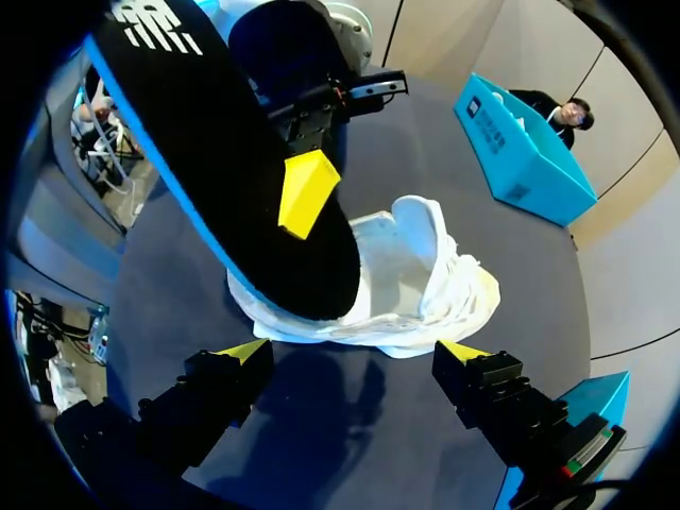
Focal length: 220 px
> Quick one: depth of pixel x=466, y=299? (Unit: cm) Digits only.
18.8
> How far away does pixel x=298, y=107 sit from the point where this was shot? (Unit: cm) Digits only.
11.4
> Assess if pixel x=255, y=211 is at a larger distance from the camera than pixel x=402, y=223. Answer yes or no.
no
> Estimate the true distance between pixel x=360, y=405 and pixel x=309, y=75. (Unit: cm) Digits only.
29.7
